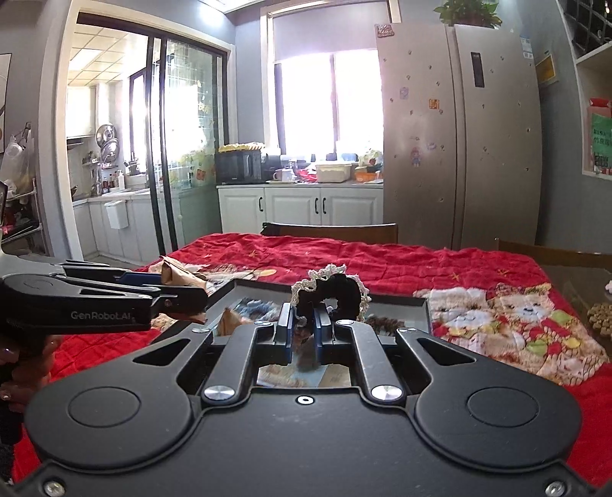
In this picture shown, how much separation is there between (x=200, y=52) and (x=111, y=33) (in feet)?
3.251

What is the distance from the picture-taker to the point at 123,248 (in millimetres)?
2774

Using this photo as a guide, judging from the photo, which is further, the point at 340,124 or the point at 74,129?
the point at 74,129

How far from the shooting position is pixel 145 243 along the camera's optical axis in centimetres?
253.9

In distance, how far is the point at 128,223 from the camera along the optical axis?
8.555 feet

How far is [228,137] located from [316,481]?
272.6 cm

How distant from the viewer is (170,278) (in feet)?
0.656

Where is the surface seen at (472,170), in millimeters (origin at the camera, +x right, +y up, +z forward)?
(866, 359, 1251)

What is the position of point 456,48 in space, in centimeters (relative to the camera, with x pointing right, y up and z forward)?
(79.5, 100.8, 108.2)

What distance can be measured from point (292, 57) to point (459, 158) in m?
1.781

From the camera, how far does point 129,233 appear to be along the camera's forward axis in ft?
8.670

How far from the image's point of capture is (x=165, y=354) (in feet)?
0.233

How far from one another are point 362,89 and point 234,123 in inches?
47.24

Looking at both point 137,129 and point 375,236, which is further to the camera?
point 137,129

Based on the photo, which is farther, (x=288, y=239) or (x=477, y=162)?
(x=477, y=162)

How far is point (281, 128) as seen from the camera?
8.002 feet

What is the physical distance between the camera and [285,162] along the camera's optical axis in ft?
7.579

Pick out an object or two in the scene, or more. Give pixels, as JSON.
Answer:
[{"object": "black lace-trimmed scrunchie", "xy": [336, 296]}]
